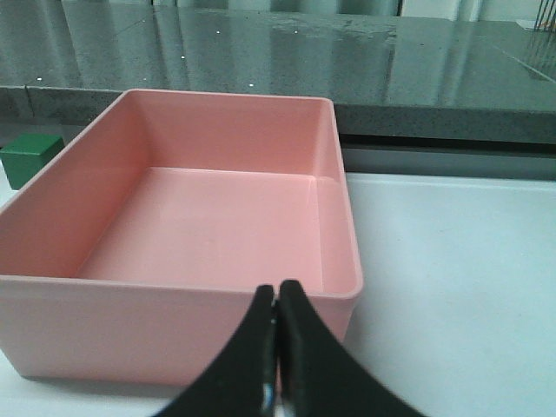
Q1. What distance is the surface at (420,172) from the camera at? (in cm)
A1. Looks like 54.7 centimetres.

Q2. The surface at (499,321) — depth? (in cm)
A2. Depth: 34.6 centimetres.

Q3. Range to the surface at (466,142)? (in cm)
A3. Its depth is about 52.2 centimetres.

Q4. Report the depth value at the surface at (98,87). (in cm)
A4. The surface at (98,87) sits about 52.0 centimetres away.

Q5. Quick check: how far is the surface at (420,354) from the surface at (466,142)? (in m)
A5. 0.302 metres or so.

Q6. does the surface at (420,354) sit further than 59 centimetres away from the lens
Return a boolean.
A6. False

